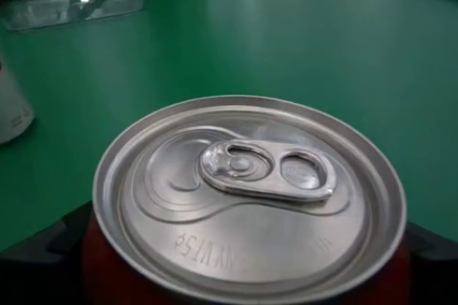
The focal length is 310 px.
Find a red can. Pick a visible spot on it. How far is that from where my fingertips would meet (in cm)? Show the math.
Where the fingertips would meet: pixel (222, 189), depth ≈ 10.9 cm
Red can: pixel (246, 203), depth ≈ 6.3 cm
Ahead = object depth - fingertip depth = 6.3 - 10.9 = -4.6 cm
Right of the fingertips ≈ 0.1 cm
Down from the fingertips ≈ -0.5 cm
Distance = sqrt(ahead^2 + right^2 + down^2) = sqrt((-4.6)^2 + 0.1^2 + (-0.5)^2) = 4.6 cm
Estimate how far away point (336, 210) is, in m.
0.06
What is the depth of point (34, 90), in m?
0.36
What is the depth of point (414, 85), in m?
0.28
